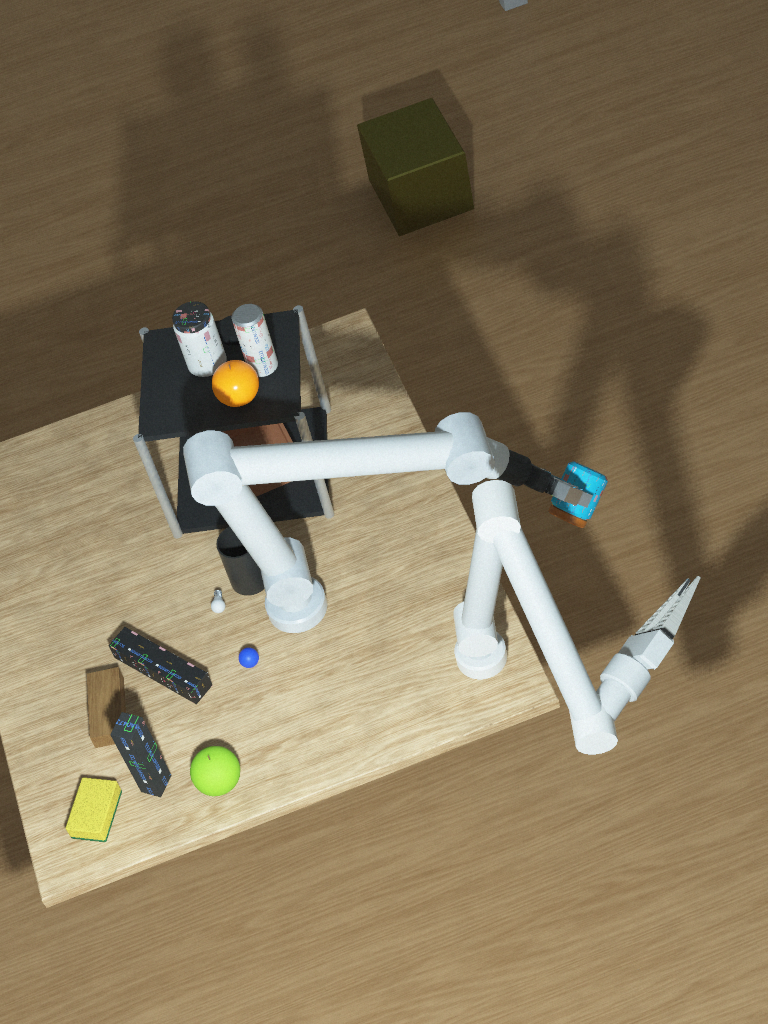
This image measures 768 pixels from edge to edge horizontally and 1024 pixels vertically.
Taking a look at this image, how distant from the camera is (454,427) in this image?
9.734 feet

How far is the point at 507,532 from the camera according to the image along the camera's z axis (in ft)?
9.028

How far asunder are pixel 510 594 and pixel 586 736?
4.311ft

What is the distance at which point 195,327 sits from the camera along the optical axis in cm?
309.1

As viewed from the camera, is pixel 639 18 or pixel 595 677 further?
pixel 639 18

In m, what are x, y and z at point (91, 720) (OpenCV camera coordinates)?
(-0.489, 0.349, 3.087)

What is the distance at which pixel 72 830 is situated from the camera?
2.965 metres

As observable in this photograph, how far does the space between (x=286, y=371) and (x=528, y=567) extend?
2.109 ft

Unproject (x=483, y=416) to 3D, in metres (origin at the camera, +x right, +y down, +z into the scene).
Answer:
(0.239, -0.229, 4.436)

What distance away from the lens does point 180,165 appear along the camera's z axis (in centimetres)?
517.3

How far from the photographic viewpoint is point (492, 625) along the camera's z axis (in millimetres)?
2985

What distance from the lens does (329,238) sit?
489.7cm

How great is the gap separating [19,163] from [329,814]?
236.8cm

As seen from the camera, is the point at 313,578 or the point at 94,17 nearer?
the point at 313,578

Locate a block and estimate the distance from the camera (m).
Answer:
(105, 704), 3.102 m

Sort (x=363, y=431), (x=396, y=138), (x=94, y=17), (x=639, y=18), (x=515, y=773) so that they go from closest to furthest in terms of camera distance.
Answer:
(x=363, y=431), (x=515, y=773), (x=396, y=138), (x=639, y=18), (x=94, y=17)

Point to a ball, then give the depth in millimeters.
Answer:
(248, 657), 3115 millimeters

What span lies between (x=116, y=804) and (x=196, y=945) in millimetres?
805

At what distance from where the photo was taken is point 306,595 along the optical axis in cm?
310.3
